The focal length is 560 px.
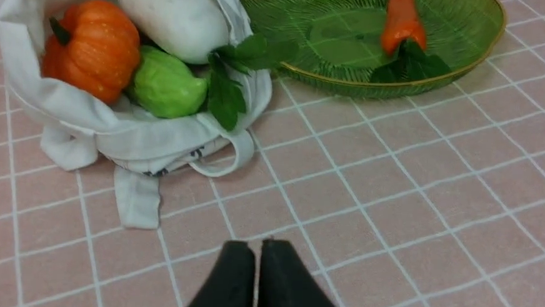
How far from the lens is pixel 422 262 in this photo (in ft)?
1.258

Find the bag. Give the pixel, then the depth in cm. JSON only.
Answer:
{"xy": [137, 140], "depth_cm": 38.2}

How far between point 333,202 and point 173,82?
0.148 m

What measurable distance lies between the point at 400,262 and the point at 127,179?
0.664ft

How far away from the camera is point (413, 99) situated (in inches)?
19.71

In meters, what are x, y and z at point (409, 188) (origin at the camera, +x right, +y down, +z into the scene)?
(0.102, 0.026, 0.429)

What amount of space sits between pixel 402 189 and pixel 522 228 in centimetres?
8.4

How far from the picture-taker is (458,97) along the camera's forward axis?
0.503 metres

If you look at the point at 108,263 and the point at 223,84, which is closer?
the point at 108,263

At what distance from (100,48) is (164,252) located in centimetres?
15.7

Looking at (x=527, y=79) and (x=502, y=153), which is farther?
(x=527, y=79)

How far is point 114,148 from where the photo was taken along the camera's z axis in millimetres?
380

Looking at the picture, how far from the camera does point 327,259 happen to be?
384mm

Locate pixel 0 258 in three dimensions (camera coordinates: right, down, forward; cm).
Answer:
(-18.5, 7.2, 37.9)

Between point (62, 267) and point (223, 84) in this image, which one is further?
point (223, 84)

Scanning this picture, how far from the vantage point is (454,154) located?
0.453 m

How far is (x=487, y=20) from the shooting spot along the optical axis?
1.762 ft

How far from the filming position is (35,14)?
0.365m
